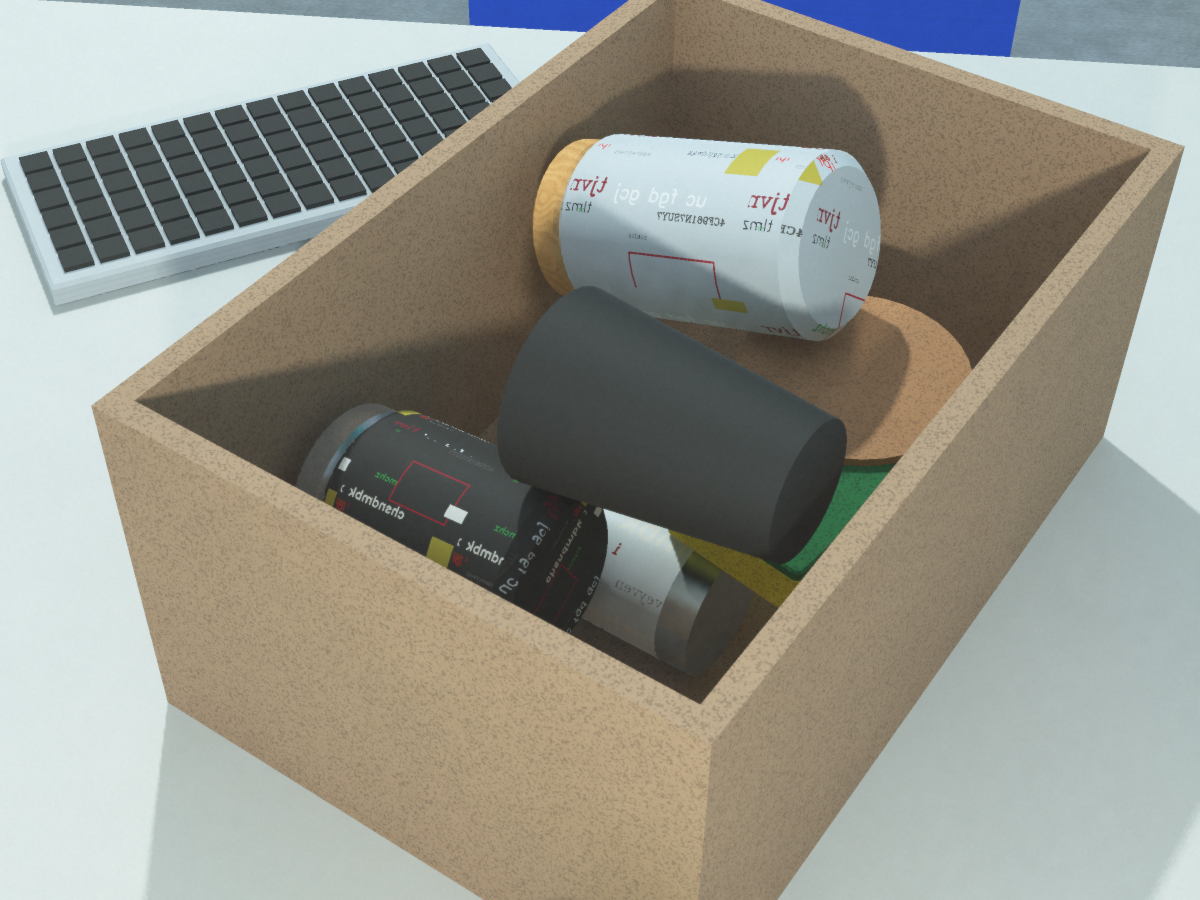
[INFO] range to the coaster at 868,375: 754 millimeters
[INFO] depth at the cup at 666,430: 622 millimeters
[INFO] pixel 403,747 range from camera: 650 millimeters
[INFO] pixel 486,475 distance from lens: 694 millimeters
